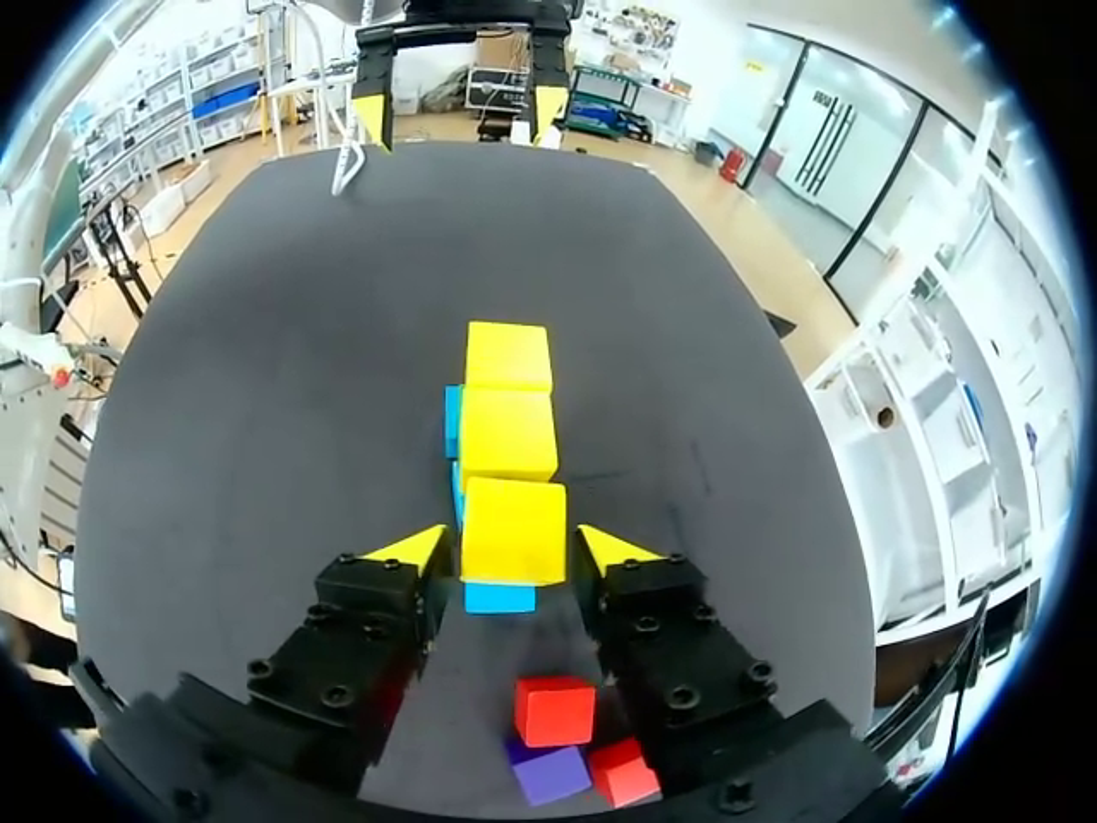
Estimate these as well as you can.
the yellow cube at (516,522), width
Use meters. 0.031
Which is the far one, the yellow cube at (516,522) or the blue cube at (485,599)? blue cube
